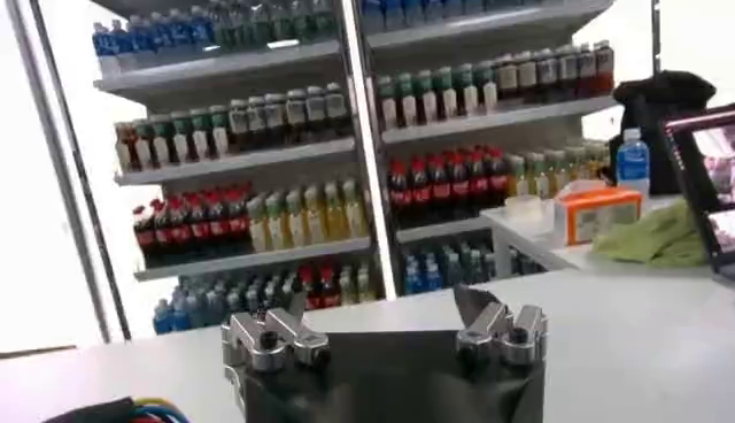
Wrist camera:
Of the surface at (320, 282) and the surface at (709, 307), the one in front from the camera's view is the surface at (709, 307).
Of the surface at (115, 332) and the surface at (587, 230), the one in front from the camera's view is the surface at (587, 230).
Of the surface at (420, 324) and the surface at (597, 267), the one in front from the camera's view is the surface at (420, 324).
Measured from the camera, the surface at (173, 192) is 1709 millimetres away.
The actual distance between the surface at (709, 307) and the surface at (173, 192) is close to 1822 millimetres.
